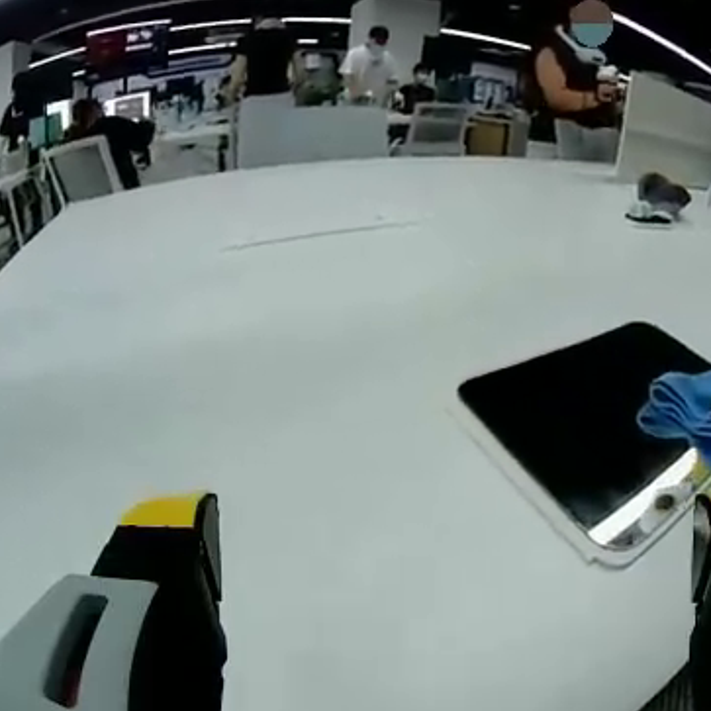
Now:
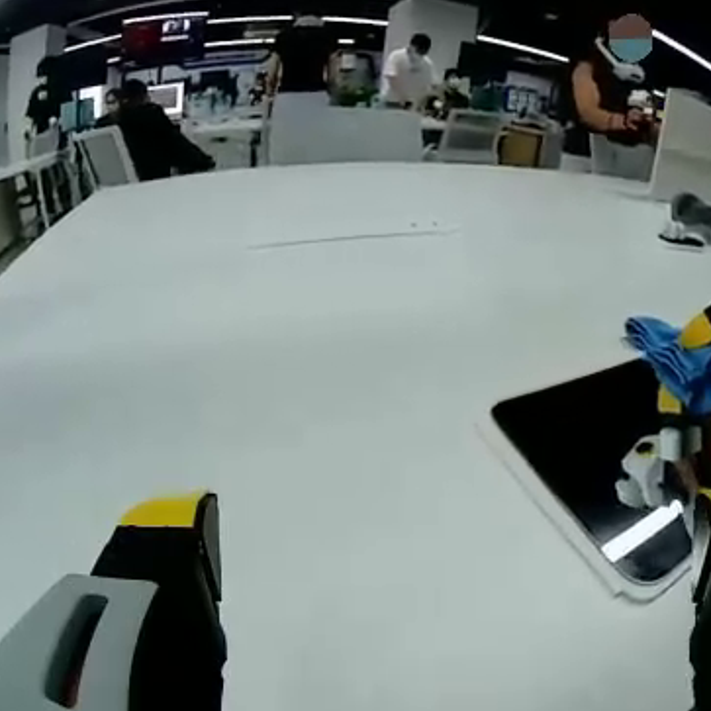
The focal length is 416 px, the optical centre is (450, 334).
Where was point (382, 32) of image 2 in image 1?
[346, 30]
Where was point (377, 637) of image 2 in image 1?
[363, 618]
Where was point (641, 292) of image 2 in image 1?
[612, 274]
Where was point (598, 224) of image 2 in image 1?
[565, 208]
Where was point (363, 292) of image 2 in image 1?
[334, 288]
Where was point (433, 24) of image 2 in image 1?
[396, 20]
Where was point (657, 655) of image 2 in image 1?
[638, 626]
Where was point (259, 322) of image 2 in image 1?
[234, 323]
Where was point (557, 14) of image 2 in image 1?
[520, 5]
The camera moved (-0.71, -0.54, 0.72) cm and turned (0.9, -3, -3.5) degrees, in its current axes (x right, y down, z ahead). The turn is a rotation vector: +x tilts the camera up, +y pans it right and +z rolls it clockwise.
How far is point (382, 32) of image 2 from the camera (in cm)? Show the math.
In image 1: (346, 30)
Lens distortion: too large to triangulate
Depth by eye ≈ 413.0 cm
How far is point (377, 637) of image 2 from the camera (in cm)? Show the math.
In image 1: (363, 618)
Lens distortion: too large to triangulate
Depth by eye ≈ 14.9 cm
